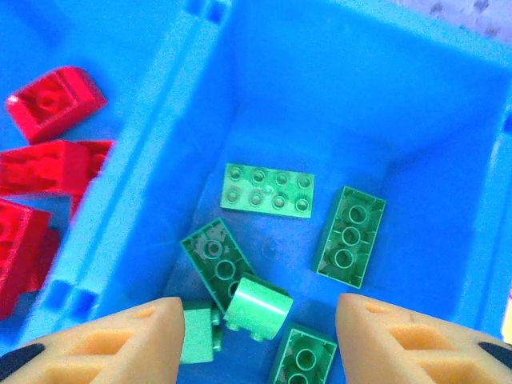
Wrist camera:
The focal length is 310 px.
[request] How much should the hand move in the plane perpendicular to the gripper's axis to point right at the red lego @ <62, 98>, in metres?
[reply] left by 0.140 m; up by 0.038 m
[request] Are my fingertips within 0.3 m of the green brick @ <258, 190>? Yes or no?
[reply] yes
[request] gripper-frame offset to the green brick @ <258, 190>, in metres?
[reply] right by 0.001 m; down by 0.020 m; forward by 0.130 m
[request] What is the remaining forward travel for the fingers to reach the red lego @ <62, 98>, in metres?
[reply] 0.161 m
